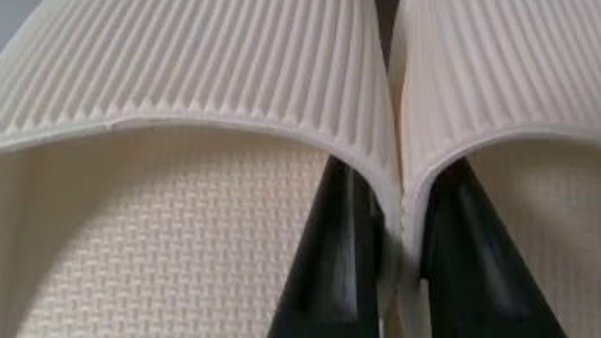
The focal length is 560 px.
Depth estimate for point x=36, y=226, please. 5.3 in
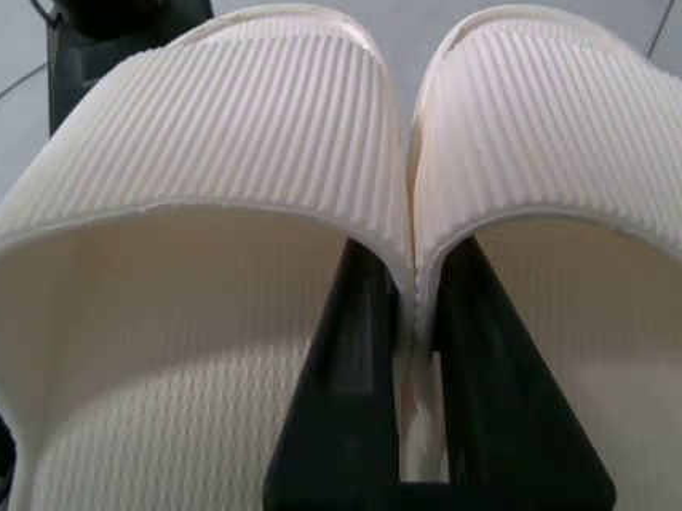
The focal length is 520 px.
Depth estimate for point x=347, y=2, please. 39.1 in
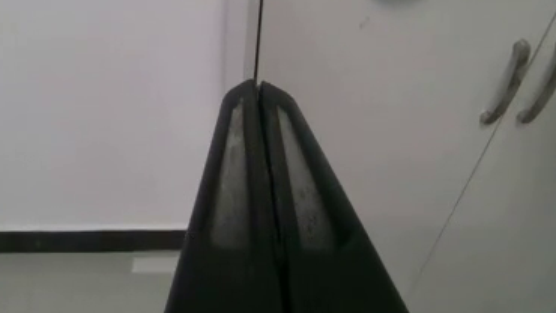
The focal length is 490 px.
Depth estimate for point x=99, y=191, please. 38.2 in
